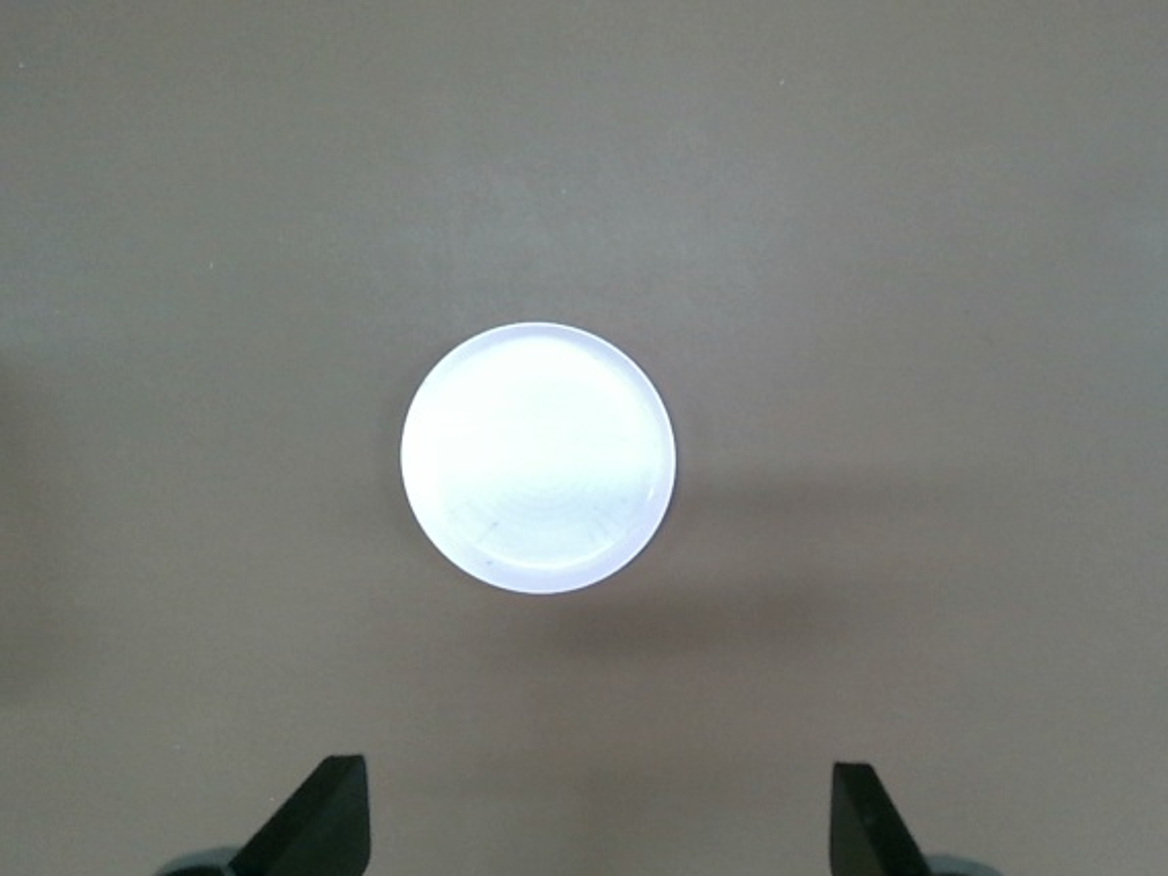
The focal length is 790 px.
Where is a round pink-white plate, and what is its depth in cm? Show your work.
Pixel: (540, 460)
Opposite edges: (401, 458), (676, 458)
Size in the image = 676 − 401 = 275 px
Actual size ≈ 18.7 cm
Depth = focal length × actual size ÷ size in the image = 790 × 18.7 ÷ 275 = 53.7 cm
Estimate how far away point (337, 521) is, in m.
0.555
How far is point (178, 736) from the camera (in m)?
0.575
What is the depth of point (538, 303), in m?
0.536
